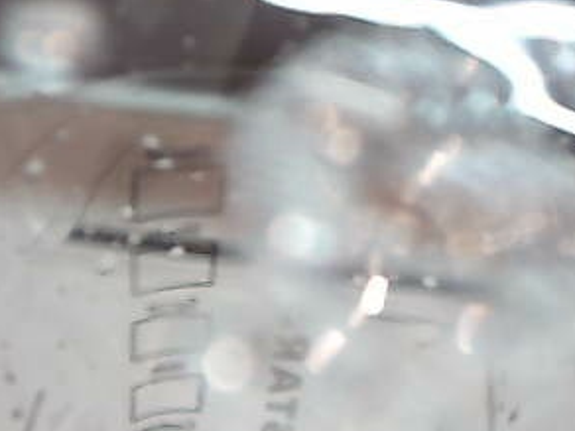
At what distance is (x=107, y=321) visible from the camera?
32.0 centimetres

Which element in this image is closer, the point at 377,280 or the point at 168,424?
the point at 168,424

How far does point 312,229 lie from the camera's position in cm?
36.3

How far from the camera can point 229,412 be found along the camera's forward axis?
0.981 feet

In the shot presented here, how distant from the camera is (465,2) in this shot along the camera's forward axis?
1.570 ft

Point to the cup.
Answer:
(337, 268)

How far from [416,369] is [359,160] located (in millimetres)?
111

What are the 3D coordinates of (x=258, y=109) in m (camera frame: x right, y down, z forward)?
(-0.013, -0.048, 0.407)

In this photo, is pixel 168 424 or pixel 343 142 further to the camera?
pixel 343 142

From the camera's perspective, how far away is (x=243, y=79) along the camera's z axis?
421 mm

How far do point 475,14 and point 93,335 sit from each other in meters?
0.277

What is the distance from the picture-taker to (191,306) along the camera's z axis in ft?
1.080

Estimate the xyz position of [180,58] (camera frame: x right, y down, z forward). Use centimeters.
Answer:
(-5.1, -7.5, 43.2)

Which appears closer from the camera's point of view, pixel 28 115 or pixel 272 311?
pixel 272 311

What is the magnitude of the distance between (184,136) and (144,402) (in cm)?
13.2

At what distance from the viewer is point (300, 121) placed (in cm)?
40.6

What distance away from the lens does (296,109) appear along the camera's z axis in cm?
41.3

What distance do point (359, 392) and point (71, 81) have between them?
20.0 centimetres
